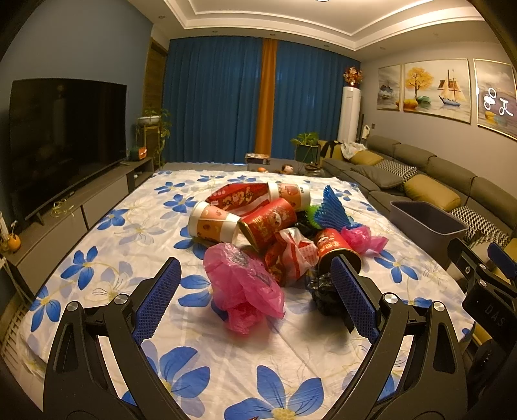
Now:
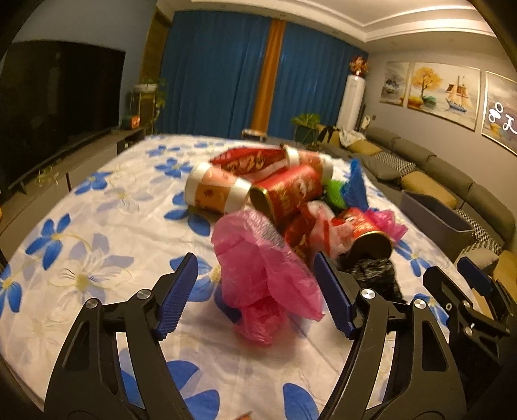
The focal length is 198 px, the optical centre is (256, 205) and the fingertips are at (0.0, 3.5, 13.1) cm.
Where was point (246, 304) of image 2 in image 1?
[230, 307]
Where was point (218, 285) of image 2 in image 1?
[213, 295]
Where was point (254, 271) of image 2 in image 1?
[233, 284]
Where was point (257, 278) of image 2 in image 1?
[236, 289]
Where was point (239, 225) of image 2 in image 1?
[218, 253]
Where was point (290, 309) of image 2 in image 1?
[261, 310]
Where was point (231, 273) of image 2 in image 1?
[217, 285]
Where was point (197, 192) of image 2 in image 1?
[198, 227]
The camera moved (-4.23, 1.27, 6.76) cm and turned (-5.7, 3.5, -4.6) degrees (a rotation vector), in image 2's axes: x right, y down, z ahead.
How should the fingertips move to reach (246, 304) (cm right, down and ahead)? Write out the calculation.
Same point in image 1: (230, 307)
Lens distortion: too large to triangulate
Depth by eye ≈ 14.7 cm
Right of the camera ≈ -0.8 cm
Down from the camera ≈ 8.1 cm
From the fingertips = (right, down, depth) - fingertips = (-0.8, 8.1, 14.7) - (0.0, 3.5, 13.1) = (-0.8, 4.6, 1.6) cm
Between the fingers? no
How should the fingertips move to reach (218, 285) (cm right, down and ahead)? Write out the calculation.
Same point in image 1: (213, 295)
Lens distortion: too large to triangulate
Depth by eye ≈ 18.1 cm
Right of the camera ≈ -3.7 cm
Down from the camera ≈ 7.9 cm
From the fingertips = (right, down, depth) - fingertips = (-3.7, 7.9, 18.1) - (0.0, 3.5, 13.1) = (-3.7, 4.4, 5.0) cm
Between the fingers? no
